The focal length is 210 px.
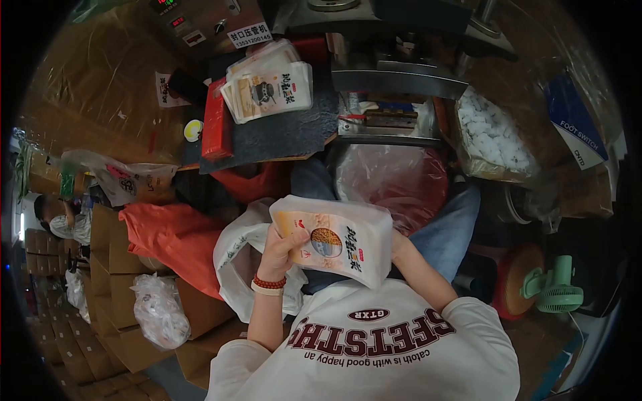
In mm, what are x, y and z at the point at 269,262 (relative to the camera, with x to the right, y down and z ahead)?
(-82, 92, 326)

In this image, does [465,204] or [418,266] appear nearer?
[418,266]

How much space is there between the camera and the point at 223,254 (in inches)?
18.03

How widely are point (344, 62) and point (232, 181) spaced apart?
57.4cm

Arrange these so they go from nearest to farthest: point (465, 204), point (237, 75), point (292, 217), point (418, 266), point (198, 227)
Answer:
point (292, 217), point (418, 266), point (237, 75), point (465, 204), point (198, 227)

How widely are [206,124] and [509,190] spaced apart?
1277mm

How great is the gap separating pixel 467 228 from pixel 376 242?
432 millimetres

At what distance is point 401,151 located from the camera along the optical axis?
2.257ft

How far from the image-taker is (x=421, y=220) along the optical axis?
21.98 inches

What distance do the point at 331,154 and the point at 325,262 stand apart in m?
0.493

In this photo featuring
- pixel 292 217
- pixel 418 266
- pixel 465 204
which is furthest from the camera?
pixel 465 204

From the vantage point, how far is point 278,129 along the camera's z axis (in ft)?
1.420

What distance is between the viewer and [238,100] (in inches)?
16.33

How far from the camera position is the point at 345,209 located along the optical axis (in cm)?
25.8

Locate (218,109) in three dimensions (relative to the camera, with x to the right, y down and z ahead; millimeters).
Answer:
(-242, -236, 415)

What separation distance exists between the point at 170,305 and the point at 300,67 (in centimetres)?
95.9

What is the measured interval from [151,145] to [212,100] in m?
0.194

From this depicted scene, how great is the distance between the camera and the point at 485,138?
311 millimetres

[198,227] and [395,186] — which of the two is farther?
[395,186]

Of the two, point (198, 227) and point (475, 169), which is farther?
point (198, 227)

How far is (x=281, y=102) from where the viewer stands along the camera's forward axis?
0.425 metres

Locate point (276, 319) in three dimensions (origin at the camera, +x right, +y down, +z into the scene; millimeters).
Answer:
(-83, 220, 356)

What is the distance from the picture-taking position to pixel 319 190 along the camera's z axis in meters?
0.566
